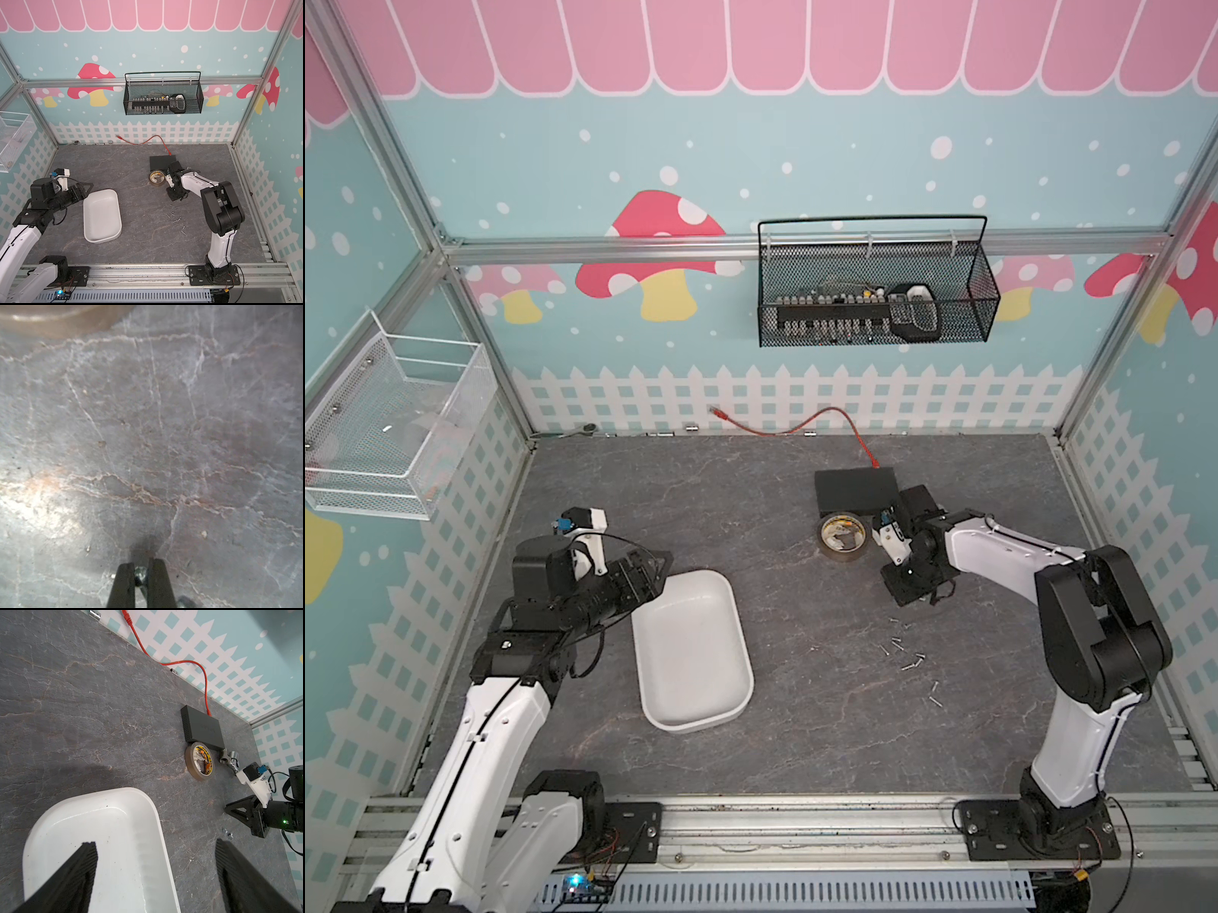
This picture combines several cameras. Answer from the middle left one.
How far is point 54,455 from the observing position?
0.292ft

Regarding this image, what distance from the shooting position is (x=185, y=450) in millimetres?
94

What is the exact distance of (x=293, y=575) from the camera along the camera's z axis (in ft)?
0.368

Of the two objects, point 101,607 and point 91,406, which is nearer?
point 91,406

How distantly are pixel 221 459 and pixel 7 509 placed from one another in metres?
0.101

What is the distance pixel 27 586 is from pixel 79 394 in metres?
0.093

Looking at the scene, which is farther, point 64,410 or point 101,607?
point 101,607

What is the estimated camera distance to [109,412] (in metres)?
0.088

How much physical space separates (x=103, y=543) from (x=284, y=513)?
89 millimetres

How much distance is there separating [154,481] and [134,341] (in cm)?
5.5

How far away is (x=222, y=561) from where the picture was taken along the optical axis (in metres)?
0.107

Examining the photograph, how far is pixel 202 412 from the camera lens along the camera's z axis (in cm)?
9.1

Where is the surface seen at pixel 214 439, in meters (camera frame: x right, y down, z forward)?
(0.028, -0.007, 0.094)

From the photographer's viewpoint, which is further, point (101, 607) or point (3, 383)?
point (101, 607)

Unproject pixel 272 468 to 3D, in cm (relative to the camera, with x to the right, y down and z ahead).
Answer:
(5.5, 0.5, 9.9)

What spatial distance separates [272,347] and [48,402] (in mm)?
95

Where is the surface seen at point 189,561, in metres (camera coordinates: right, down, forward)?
(0.019, 0.050, 0.105)

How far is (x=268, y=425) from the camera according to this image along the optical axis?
0.311 feet

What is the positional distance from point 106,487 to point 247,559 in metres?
0.080

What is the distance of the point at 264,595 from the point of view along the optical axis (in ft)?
0.372

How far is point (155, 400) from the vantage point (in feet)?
0.289
